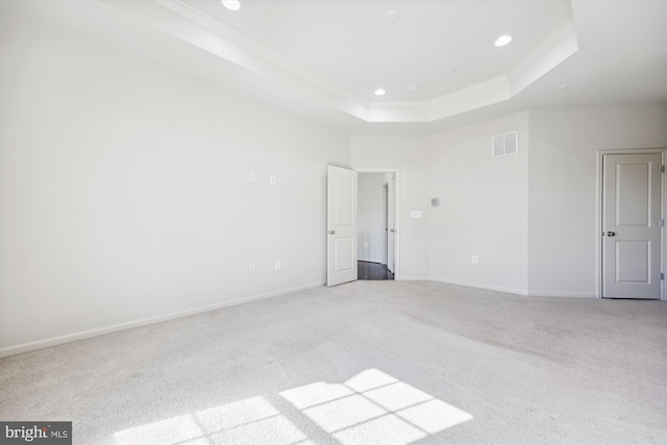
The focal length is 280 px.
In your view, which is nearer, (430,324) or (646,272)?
(430,324)

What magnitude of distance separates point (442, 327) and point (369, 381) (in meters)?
1.36

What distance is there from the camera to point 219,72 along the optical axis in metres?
3.14

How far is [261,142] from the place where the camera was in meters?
3.99

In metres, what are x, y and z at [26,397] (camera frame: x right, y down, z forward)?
(-1.96, 1.12, 1.77)

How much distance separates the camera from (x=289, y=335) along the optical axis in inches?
109

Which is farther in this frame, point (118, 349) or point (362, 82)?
point (362, 82)

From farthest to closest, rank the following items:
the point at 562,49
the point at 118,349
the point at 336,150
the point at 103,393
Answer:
the point at 336,150 > the point at 562,49 > the point at 118,349 > the point at 103,393

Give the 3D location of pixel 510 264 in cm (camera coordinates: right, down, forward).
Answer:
(283, 67, 446)

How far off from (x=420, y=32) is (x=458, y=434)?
133 inches

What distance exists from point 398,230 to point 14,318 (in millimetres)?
5048

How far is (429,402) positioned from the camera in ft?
5.66

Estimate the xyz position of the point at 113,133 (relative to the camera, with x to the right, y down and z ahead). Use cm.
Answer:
(-219, -88, 276)

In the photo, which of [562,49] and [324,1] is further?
[562,49]

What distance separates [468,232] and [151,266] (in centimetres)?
478

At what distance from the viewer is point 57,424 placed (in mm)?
1543

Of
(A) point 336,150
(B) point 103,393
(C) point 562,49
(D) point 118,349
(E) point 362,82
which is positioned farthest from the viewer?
(A) point 336,150

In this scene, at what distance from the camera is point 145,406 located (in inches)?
66.4

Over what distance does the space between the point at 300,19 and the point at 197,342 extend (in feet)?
10.5

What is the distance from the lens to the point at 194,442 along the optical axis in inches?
55.9

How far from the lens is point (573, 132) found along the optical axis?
4145mm

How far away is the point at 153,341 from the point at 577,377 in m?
3.48

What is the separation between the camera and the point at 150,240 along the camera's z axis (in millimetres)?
2998
